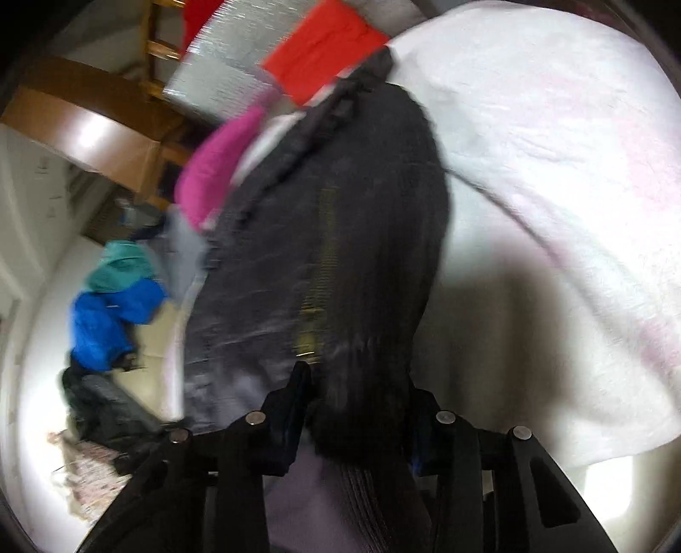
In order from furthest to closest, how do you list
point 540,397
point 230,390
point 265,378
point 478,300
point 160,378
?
point 160,378, point 230,390, point 265,378, point 478,300, point 540,397

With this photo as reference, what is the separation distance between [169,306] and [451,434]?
0.984m

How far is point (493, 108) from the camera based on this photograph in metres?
0.122

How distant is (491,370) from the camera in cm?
9.0

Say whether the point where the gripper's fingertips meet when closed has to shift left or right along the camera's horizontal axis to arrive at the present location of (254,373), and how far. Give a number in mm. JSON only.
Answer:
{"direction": "left", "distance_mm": 62}

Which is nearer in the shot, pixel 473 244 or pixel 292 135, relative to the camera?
pixel 473 244

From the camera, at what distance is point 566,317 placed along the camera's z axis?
0.241 feet

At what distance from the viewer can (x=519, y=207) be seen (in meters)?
0.095

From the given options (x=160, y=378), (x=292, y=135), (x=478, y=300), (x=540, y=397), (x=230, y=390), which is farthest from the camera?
(x=160, y=378)

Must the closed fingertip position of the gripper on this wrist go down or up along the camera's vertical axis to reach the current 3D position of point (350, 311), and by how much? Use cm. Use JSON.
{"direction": "up", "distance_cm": 3.1}

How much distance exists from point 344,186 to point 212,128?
1207mm

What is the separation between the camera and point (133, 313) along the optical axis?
69.7 centimetres

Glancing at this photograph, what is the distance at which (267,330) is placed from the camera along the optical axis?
171 mm

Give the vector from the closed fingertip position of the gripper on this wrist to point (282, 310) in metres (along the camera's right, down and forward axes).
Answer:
(-0.042, -0.029, 0.039)

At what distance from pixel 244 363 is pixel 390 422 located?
124mm

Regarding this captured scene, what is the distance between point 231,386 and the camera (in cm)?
18.3

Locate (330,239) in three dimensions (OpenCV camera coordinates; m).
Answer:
(-0.010, -0.038, 0.164)

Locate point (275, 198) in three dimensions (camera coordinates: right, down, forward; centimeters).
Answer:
(-8.2, -11.7, 28.0)

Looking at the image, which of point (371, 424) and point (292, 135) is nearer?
point (371, 424)

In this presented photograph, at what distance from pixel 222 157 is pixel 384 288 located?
709 millimetres

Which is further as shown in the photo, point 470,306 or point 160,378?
point 160,378

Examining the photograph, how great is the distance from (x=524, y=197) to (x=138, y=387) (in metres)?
1.011

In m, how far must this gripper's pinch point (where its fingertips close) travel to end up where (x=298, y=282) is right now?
0.073

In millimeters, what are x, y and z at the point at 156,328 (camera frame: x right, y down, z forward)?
(-663, 102, 738)

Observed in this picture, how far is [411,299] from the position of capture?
4.38 inches

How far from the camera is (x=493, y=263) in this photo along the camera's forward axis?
0.101 meters

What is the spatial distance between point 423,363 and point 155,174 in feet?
4.422
